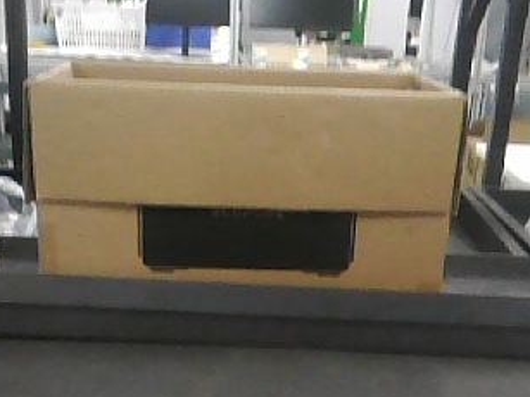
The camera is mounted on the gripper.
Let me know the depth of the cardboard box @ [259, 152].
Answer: The depth is 91.3 cm.
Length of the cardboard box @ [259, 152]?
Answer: I'd guess 45.0 cm.
